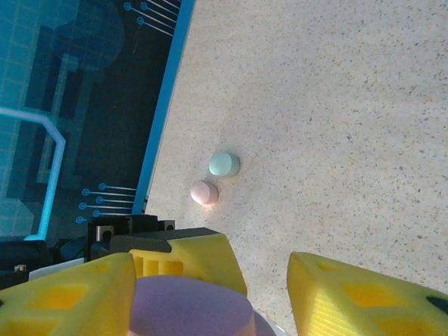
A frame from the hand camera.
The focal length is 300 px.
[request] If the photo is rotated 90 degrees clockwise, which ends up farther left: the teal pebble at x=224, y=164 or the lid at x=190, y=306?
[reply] the lid
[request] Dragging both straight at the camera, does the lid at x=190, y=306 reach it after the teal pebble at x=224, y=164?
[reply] no
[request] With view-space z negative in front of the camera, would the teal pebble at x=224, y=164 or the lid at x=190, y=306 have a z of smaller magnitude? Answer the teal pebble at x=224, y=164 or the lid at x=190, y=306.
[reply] the lid
